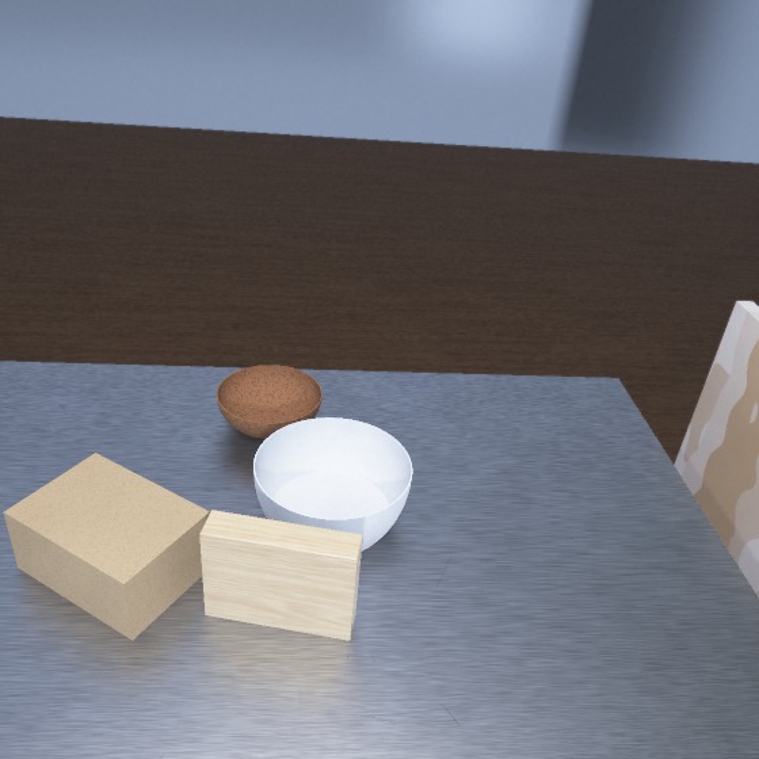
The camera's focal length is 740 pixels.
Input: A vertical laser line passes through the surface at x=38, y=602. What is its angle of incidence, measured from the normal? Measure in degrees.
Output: around 0°
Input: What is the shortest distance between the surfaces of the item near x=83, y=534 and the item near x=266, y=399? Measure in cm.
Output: around 12.7 cm
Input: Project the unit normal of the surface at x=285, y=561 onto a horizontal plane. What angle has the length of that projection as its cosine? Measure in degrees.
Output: around 0°
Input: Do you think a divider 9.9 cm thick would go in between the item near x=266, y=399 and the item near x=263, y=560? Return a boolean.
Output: true
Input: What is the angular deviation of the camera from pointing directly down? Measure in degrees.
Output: around 57°
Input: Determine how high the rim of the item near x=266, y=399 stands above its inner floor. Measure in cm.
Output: around 3.7 cm
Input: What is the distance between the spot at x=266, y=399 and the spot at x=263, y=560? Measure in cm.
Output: around 29.1 cm
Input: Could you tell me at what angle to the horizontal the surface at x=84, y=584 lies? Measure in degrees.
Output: around 90°
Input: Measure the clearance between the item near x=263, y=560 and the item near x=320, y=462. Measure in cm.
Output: around 3.6 cm
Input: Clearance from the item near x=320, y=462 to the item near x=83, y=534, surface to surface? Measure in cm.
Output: around 4.6 cm
